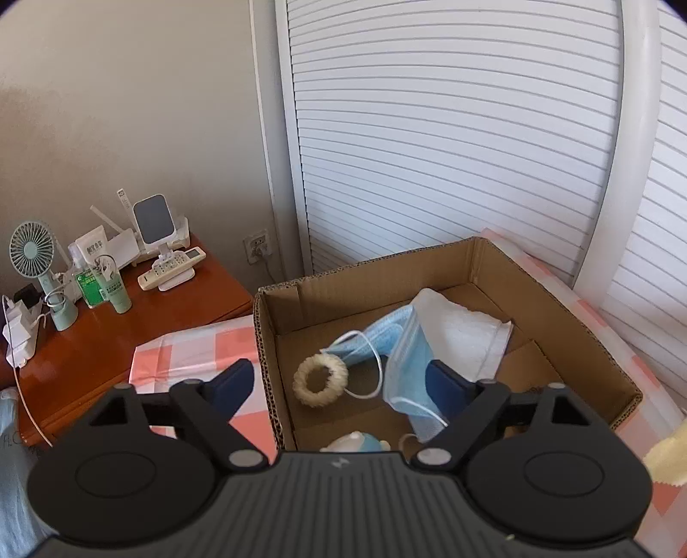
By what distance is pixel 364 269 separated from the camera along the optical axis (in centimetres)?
30.9

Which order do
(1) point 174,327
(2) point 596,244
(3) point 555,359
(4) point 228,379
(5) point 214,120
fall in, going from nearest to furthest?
(4) point 228,379 → (3) point 555,359 → (2) point 596,244 → (1) point 174,327 → (5) point 214,120

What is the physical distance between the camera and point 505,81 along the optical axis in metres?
0.34

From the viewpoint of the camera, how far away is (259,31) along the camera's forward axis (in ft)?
1.94

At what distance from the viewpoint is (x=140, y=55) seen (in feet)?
1.51

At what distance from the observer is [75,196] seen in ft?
1.68

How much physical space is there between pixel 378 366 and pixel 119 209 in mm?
691

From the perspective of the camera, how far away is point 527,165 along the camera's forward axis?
381 mm

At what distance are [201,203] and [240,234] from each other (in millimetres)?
160

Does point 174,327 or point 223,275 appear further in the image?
point 223,275

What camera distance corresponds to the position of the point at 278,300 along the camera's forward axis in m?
0.29

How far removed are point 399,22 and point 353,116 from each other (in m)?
0.23

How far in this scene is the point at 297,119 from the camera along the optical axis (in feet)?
2.41

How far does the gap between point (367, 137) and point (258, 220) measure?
433 millimetres

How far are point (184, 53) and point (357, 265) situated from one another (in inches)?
26.76

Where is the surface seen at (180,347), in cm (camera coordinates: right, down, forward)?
(-17.9, 6.6, 32.6)

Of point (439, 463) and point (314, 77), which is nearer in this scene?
point (439, 463)

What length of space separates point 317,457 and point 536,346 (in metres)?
0.29

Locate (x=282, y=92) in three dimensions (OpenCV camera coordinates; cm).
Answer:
(-14.7, -50.9, 71.0)

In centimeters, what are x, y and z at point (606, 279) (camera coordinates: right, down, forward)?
(35.7, -1.2, 31.8)

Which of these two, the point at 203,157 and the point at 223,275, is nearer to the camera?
the point at 223,275

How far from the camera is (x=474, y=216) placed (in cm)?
50.0

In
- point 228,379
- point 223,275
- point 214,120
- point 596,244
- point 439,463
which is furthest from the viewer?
point 214,120
